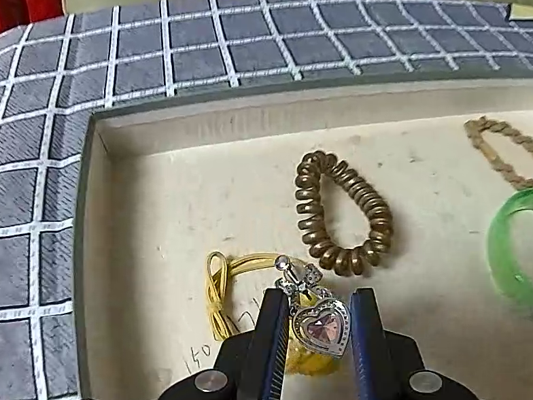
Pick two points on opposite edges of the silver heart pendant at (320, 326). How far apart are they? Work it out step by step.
Physical size ~ 1.8 cm
Opposite edges: (313, 351), (330, 297)
Size in the image = sqrt((330 - 313)**2 + (351 - 297)**2) = 57 px
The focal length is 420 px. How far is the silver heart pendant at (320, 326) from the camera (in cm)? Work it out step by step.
Depth = focal length * physical size / size in the image = 420 * 1.8 / 57 = 13.3 cm
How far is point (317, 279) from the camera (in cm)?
13.6
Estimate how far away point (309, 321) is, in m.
0.129
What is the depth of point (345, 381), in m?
0.147
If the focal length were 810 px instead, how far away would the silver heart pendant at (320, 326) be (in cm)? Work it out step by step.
Depth = focal length * physical size / size in the image = 810 * 1.8 / 57 = 25.6 cm
